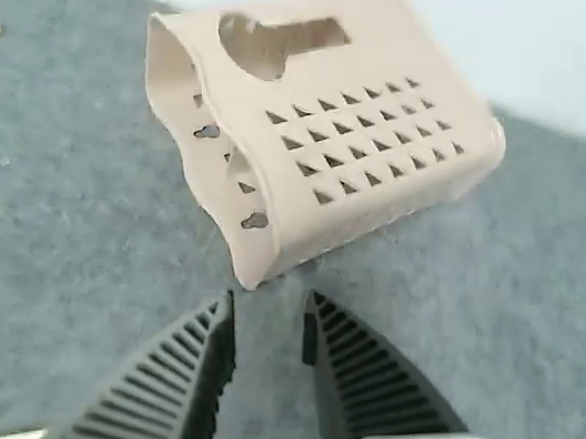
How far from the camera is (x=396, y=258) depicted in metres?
0.283

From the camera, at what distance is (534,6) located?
1.144 ft

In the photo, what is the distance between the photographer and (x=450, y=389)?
258 millimetres

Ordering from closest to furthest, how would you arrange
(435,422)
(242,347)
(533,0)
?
(435,422)
(242,347)
(533,0)

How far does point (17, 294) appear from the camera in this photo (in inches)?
9.13

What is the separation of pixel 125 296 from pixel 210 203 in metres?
0.063

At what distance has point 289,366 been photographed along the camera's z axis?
0.248 m

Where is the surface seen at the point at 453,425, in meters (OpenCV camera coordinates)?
(0.026, 0.034, 0.083)

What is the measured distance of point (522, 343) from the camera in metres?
0.278

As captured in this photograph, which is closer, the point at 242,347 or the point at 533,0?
the point at 242,347

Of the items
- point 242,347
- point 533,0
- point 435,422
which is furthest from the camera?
point 533,0

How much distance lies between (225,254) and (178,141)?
0.069 meters

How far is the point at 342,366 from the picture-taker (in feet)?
0.318

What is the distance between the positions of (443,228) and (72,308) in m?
0.204

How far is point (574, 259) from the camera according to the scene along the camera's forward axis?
0.302 metres

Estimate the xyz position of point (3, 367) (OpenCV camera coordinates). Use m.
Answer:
(-0.127, 0.065, 0.220)

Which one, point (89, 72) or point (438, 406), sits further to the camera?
point (89, 72)

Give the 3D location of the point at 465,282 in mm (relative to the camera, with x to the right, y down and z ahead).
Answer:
(98, 36, 285)

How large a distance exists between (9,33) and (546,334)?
0.346m

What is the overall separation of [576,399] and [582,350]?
0.027 m

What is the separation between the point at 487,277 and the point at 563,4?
0.202 m

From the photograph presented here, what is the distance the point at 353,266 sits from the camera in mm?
276

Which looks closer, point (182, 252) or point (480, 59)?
point (182, 252)
